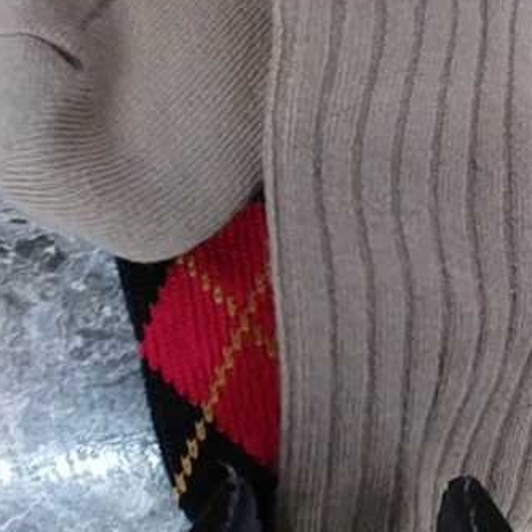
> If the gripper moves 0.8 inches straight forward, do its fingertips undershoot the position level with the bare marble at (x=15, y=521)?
Nope
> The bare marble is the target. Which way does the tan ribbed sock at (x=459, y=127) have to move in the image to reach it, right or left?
Left
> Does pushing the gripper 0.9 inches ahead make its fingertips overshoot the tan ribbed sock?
Nope
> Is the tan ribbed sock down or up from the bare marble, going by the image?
Up
